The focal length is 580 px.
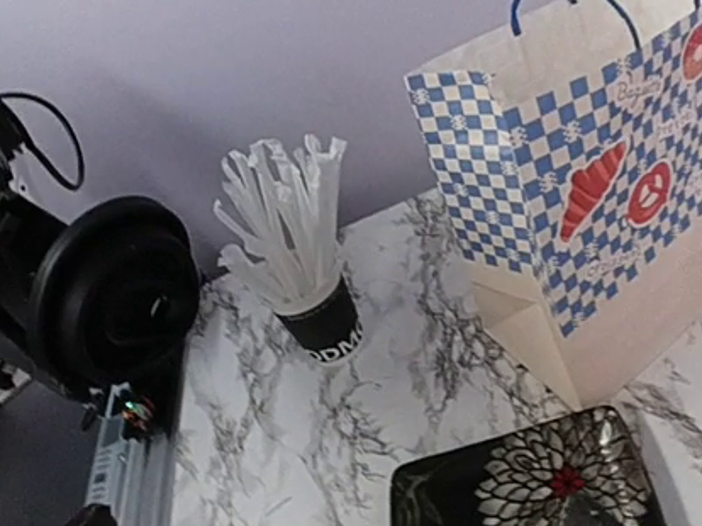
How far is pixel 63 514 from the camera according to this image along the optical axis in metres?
0.597

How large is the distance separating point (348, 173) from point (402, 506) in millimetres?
514

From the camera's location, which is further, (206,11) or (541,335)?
(206,11)

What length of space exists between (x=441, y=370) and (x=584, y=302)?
195 millimetres

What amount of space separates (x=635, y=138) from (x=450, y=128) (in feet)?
0.443

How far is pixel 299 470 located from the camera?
532mm

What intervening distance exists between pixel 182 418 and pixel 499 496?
39.3cm

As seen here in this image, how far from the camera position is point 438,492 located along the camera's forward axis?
0.440m

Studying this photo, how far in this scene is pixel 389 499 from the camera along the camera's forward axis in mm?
469

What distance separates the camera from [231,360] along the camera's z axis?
2.303ft

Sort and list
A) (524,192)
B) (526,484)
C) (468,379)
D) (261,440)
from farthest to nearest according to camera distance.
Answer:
(261,440) > (468,379) > (526,484) > (524,192)

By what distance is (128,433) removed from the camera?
0.649 meters

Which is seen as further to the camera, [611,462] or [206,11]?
[206,11]

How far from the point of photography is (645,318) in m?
0.432

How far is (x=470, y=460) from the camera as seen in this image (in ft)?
1.463

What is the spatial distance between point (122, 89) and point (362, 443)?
53.7cm

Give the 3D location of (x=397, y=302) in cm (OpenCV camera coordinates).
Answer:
(5.3, 4.5, 65.9)

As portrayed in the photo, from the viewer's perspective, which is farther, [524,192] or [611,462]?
[611,462]

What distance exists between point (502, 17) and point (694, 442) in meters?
0.598

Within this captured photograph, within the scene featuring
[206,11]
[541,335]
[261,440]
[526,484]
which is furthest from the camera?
[206,11]

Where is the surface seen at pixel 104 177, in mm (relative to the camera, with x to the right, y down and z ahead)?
(-350, -120, 774)

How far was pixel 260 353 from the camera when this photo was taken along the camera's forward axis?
0.693 m

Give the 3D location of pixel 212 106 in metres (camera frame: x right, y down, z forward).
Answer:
(-0.184, -0.209, 0.746)
